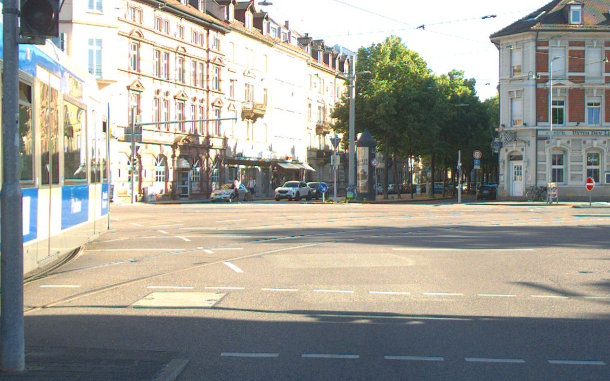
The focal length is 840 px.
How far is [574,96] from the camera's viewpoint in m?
56.8

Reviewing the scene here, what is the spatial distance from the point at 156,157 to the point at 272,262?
52967 millimetres

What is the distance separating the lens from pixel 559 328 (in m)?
8.27

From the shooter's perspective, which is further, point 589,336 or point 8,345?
point 589,336

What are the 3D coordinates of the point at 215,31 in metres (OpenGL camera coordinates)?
(-7.84, 13.41, -74.69)

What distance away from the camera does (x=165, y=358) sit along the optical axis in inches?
268

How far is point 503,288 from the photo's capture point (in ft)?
36.3

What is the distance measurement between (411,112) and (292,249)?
53.9 meters

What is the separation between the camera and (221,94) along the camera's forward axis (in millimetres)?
76115

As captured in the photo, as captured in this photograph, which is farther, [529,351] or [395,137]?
[395,137]

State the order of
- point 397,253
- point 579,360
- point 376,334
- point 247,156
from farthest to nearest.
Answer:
point 247,156, point 397,253, point 376,334, point 579,360

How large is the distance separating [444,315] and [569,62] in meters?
51.4

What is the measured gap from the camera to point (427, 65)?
6938 cm

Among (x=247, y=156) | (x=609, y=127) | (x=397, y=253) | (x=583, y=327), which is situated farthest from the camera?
(x=247, y=156)

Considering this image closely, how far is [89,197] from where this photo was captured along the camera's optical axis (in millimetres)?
14438

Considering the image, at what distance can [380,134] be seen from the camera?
230 feet

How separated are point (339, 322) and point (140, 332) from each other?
6.56 feet

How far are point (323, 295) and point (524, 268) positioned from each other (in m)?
4.58

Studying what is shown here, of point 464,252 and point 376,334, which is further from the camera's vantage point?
point 464,252

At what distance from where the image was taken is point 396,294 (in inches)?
409

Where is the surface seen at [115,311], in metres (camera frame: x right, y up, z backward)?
(-1.95, -1.19, -8.84)

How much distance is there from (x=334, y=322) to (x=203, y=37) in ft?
219

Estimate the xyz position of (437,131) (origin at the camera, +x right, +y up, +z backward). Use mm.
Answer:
(11906, 5025, -75092)
